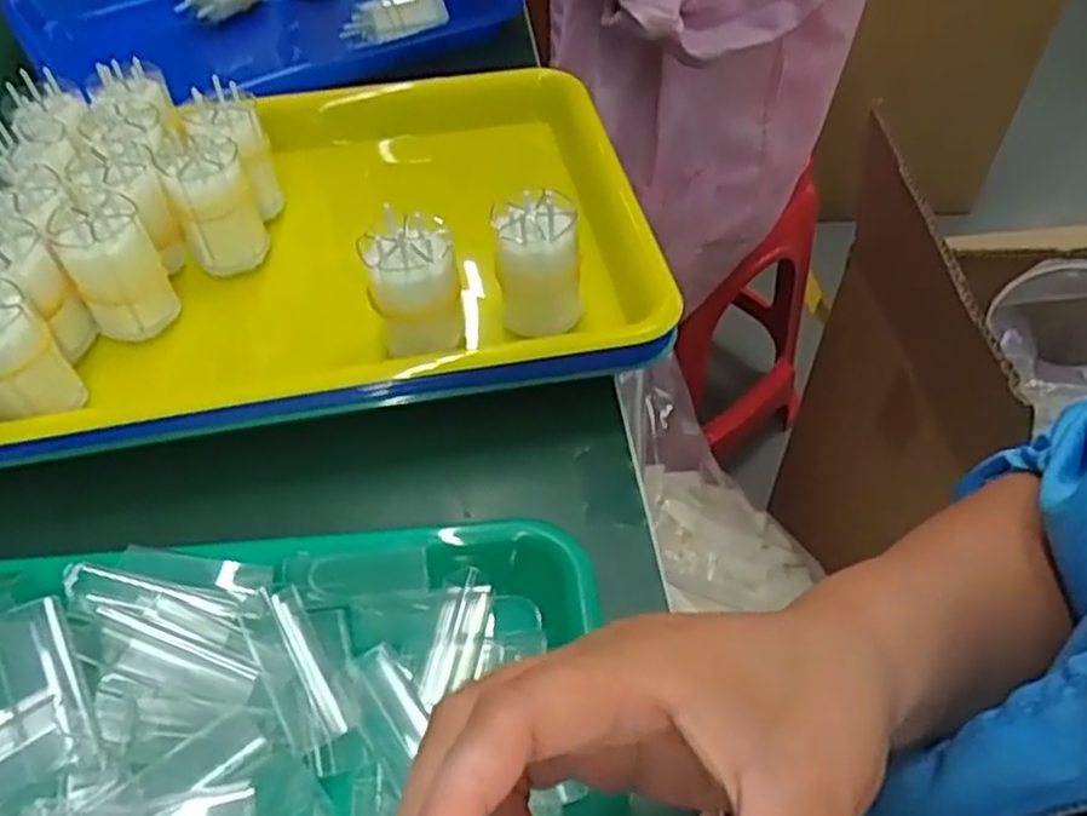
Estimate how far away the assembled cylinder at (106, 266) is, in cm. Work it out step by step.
Edges: (73, 202), (143, 341)
Actual size ≈ 7.4 cm
Apparent size = √((143 − 73)² + (341 − 202)²) = 156 px
Focal length ≈ 850 px
Depth = focal length × actual size ÷ apparent size = 850 × 7.4 ÷ 156 = 40.3 cm
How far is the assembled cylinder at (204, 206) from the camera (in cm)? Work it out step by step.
Edges: (189, 136), (239, 275)
Actual size ≈ 7.6 cm
Apparent size = √((239 − 189)² + (275 − 136)²) = 148 px
Depth = focal length × actual size ÷ apparent size = 850 × 7.6 ÷ 148 = 43.6 cm
